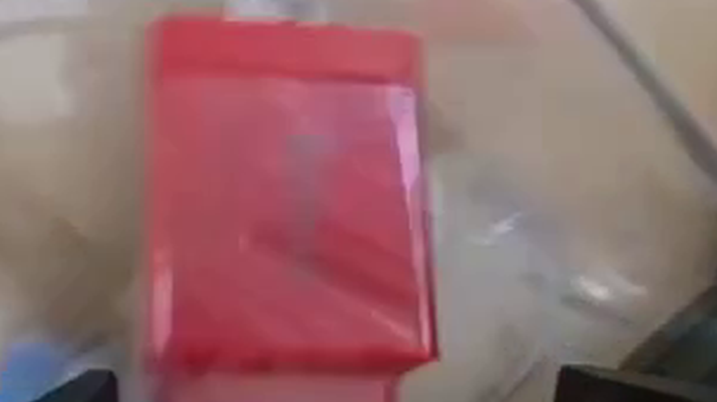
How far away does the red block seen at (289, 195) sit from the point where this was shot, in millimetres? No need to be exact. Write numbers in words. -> One hundred twenty-nine millimetres.
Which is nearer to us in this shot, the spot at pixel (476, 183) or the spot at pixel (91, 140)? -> The spot at pixel (91, 140).
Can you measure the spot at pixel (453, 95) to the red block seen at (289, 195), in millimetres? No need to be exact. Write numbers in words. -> Fifty-five millimetres.
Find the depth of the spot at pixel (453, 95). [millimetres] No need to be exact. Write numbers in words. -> One hundred sixty-nine millimetres.
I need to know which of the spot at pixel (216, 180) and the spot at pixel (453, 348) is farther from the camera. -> The spot at pixel (453, 348).
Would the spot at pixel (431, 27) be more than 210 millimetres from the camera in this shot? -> Nope.
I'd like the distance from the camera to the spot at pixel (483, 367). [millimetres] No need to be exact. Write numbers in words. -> One hundred eighty-three millimetres.
